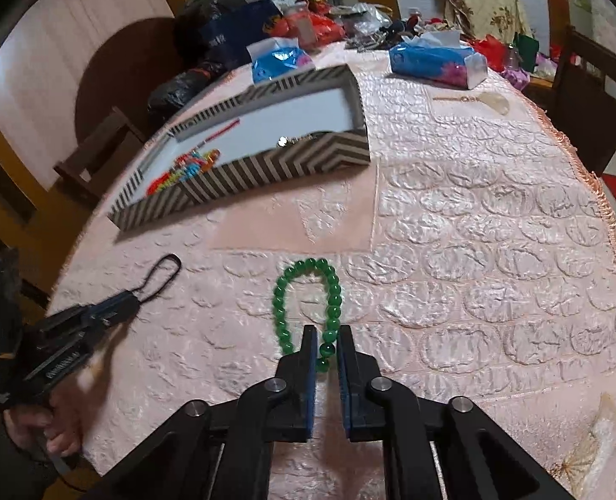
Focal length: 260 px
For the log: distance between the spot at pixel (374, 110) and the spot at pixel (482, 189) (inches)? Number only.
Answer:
7.1
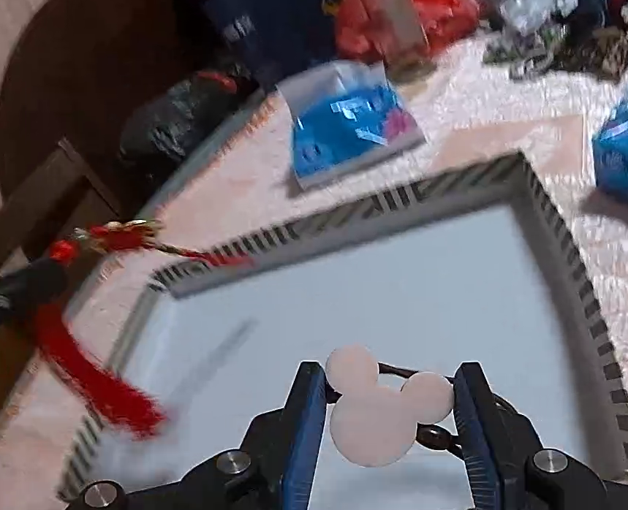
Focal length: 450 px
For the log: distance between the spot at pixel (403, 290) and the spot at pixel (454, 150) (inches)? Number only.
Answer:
7.2
